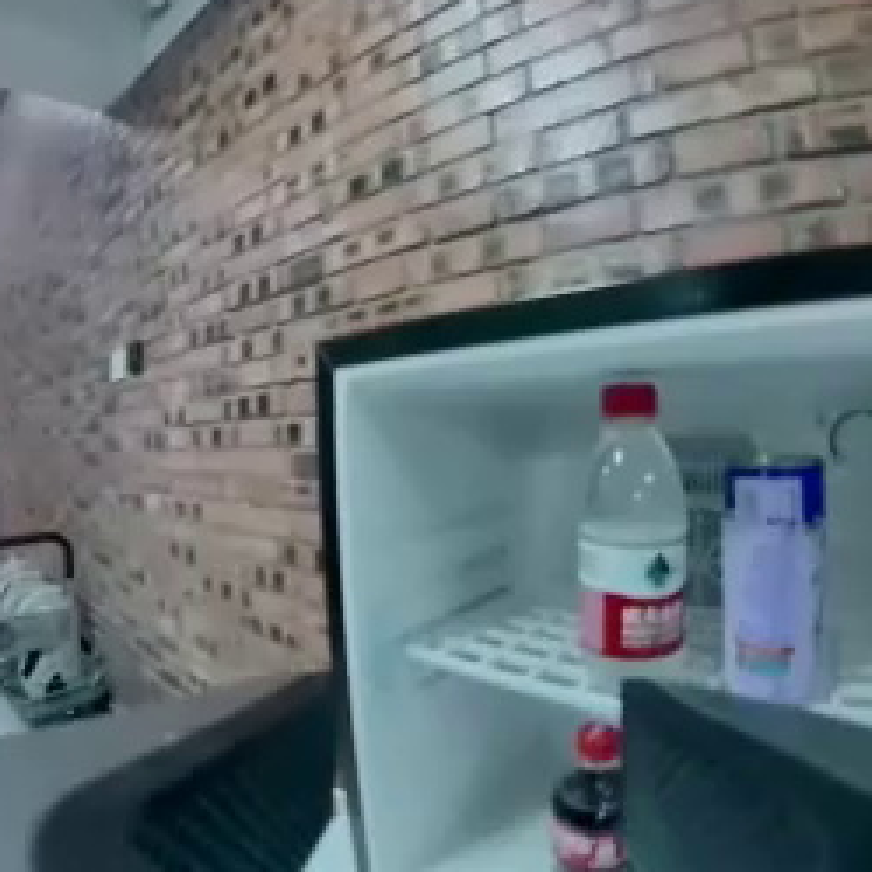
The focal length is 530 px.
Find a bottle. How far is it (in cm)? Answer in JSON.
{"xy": [635, 506], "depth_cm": 27.2}
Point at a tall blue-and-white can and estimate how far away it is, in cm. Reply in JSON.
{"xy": [775, 506], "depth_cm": 23.7}
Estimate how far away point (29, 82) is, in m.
1.415
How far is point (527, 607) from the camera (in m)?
0.445
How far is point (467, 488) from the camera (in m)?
0.436
